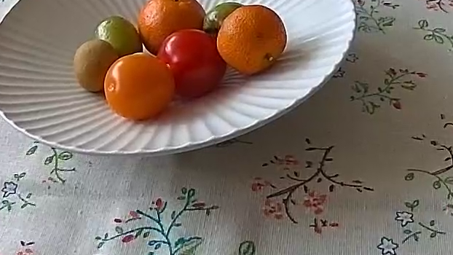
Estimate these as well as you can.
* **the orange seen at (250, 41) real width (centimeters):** 3.6
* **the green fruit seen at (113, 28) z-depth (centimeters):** 30.1
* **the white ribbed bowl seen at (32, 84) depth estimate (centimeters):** 27.3
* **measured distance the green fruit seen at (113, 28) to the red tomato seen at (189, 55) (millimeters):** 59
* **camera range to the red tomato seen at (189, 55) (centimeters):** 28.0
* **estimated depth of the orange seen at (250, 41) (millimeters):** 273
